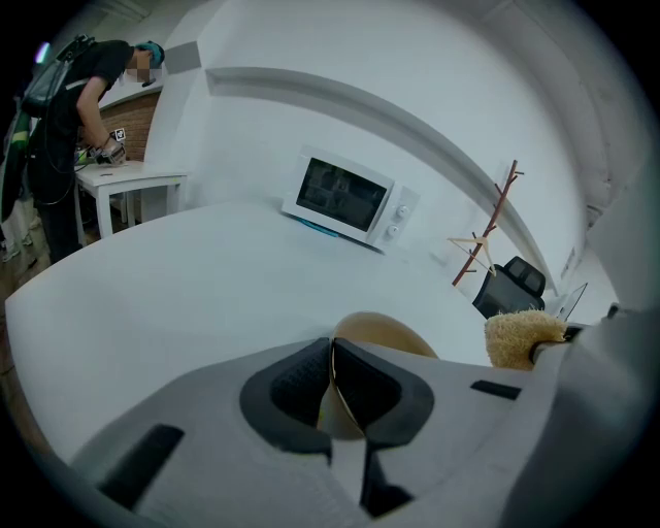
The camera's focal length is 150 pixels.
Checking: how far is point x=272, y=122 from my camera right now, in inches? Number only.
28.0
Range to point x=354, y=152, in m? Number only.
0.802
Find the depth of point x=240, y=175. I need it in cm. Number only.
83.9
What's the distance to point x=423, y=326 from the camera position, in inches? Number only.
10.0
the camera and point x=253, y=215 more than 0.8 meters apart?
no
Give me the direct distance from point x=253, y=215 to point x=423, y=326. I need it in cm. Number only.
50.3
